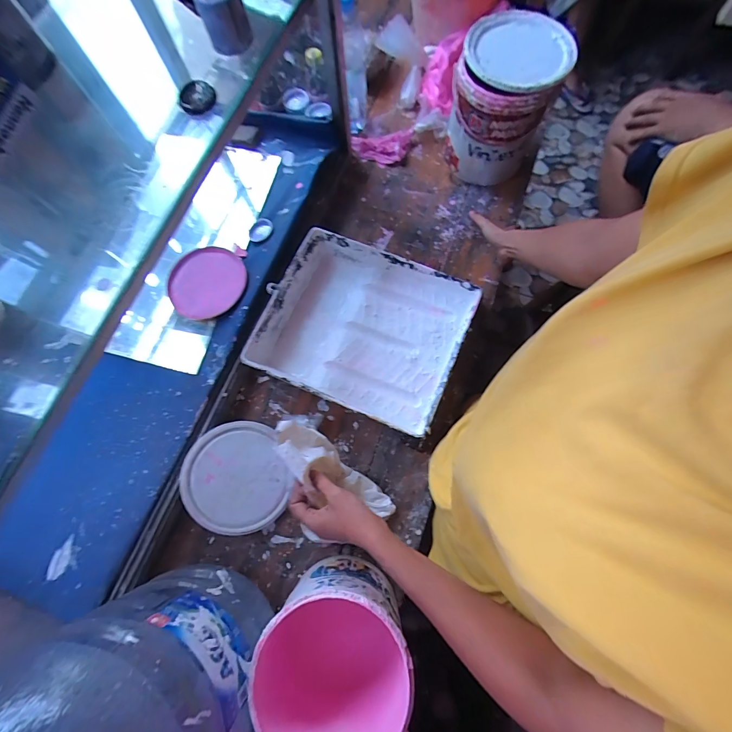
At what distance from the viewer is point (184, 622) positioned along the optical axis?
39.5cm

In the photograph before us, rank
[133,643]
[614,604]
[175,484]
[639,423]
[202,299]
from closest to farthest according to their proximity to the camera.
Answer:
1. [614,604]
2. [639,423]
3. [133,643]
4. [175,484]
5. [202,299]

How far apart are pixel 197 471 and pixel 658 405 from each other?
612 millimetres

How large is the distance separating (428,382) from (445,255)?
0.938 ft

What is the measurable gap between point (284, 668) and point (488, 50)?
1.028 m

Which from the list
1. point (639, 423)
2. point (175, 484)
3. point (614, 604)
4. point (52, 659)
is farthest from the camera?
point (175, 484)

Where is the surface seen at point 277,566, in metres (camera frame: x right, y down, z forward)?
(-0.146, 0.330, 0.593)

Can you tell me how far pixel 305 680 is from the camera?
507 millimetres

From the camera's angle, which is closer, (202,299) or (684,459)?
(684,459)

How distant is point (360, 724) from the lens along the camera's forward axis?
0.448 metres

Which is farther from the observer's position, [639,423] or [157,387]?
[157,387]

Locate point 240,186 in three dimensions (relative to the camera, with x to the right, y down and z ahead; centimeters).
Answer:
(-34.9, -49.8, 100.0)

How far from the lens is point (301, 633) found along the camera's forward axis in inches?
21.89

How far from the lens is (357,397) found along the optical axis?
2.065 feet

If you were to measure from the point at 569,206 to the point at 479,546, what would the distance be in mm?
1651

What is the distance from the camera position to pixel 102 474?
615mm

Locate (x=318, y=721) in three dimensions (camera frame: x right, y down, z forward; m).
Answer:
(-0.060, 0.447, 0.452)

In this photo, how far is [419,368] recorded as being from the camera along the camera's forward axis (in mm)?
633

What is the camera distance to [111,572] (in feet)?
1.821

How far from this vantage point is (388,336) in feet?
2.163

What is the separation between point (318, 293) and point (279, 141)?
35.7 cm

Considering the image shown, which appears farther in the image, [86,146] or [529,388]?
[86,146]

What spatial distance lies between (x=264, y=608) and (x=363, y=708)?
0.595 feet
